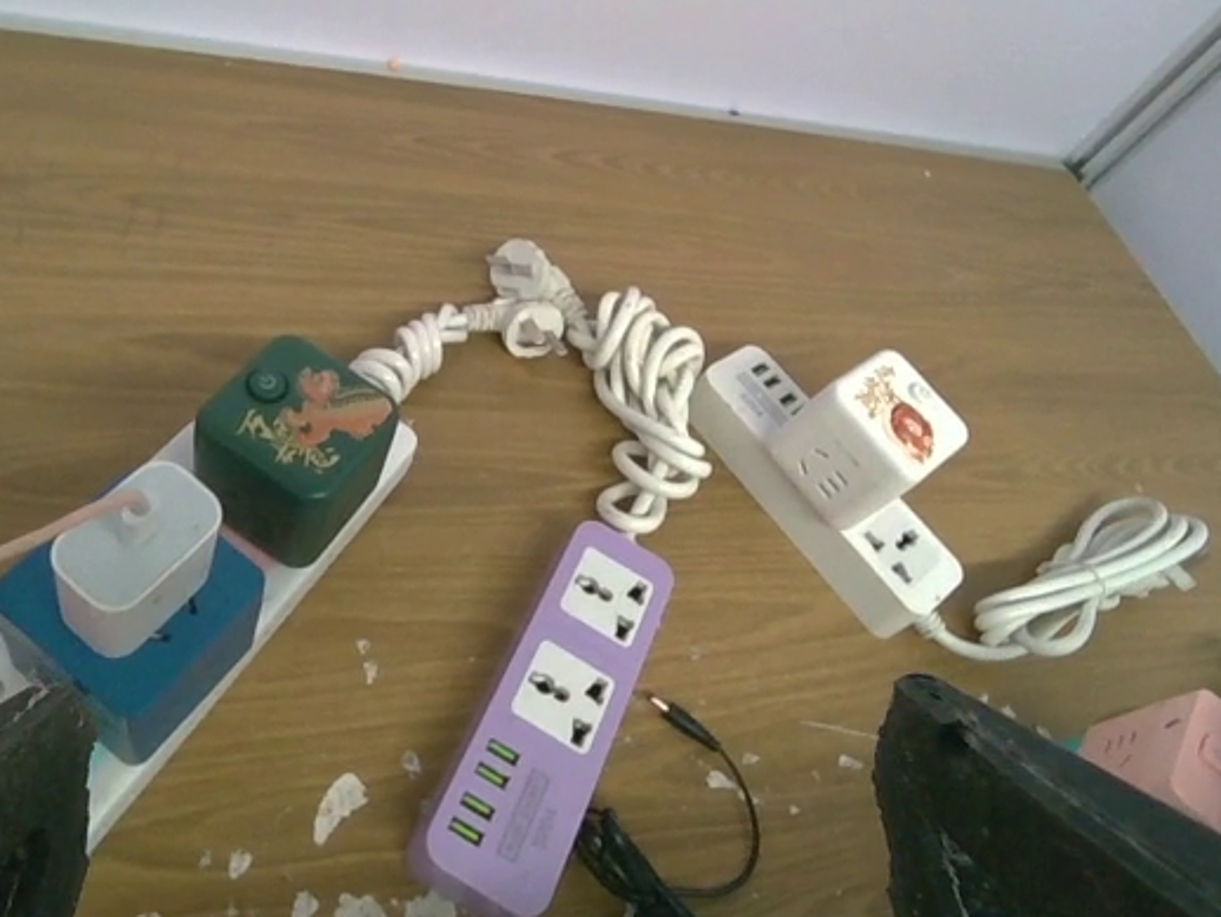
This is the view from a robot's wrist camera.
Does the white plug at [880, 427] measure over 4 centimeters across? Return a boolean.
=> True
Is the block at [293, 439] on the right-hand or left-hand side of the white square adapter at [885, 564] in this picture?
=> Left.
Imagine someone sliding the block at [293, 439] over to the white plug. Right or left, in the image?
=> Right.
